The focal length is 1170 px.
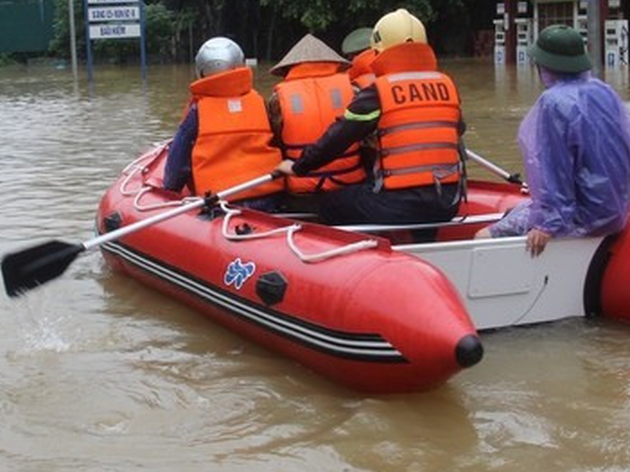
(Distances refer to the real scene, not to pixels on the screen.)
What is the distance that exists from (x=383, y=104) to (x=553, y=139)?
0.84 m

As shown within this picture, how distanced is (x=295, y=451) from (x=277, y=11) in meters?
34.9

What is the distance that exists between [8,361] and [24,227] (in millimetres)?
3662

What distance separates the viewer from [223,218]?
6212mm

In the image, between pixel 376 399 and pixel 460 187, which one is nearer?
pixel 376 399

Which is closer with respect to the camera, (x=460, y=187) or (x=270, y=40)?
(x=460, y=187)

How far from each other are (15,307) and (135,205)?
102cm

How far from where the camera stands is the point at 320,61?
6653 mm

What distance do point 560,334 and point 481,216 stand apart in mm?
1004

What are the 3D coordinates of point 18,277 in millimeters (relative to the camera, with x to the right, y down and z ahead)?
(-1548, 219, 6036)

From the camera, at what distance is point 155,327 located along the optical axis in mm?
6362

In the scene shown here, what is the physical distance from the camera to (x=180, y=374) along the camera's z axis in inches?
217

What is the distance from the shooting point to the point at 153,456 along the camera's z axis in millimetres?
4443

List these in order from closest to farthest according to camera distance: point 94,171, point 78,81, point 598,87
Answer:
point 598,87 → point 94,171 → point 78,81

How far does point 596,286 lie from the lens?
236 inches

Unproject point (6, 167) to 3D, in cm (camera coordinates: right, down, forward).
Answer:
(-352, -77, 1311)

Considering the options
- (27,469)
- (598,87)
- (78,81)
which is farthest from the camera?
(78,81)

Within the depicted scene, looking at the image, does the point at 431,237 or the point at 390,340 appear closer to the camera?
the point at 390,340

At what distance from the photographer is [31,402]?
16.7ft

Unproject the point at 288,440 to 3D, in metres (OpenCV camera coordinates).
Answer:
(-0.11, 0.79, 4.61)

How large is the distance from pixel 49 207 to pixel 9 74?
118 feet

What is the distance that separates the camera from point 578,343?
5.80 meters

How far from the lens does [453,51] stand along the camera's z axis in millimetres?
39266
